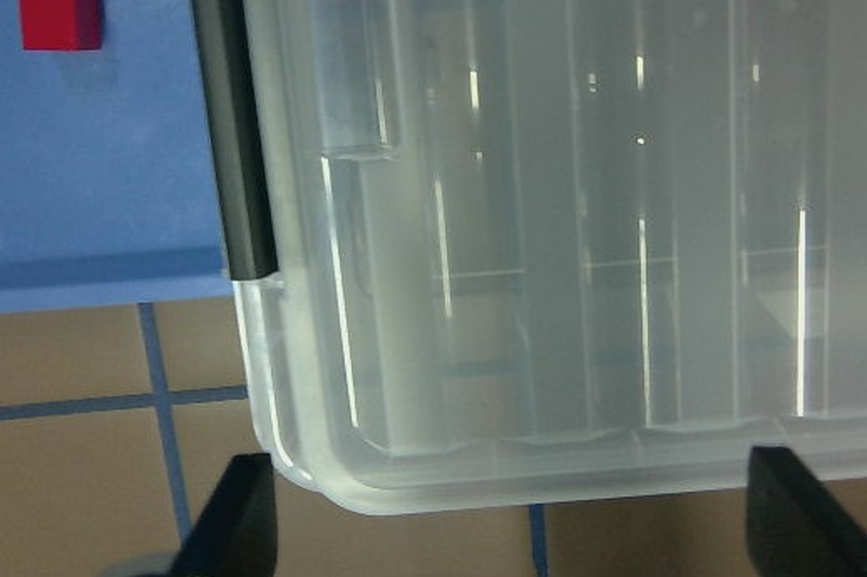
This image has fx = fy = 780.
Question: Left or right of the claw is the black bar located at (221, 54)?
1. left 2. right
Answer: 1

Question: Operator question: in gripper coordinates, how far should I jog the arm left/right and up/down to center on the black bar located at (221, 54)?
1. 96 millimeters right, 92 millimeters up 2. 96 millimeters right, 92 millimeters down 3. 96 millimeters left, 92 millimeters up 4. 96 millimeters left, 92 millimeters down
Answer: 3

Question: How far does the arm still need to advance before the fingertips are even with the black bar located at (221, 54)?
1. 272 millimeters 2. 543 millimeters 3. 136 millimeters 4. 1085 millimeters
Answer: 3

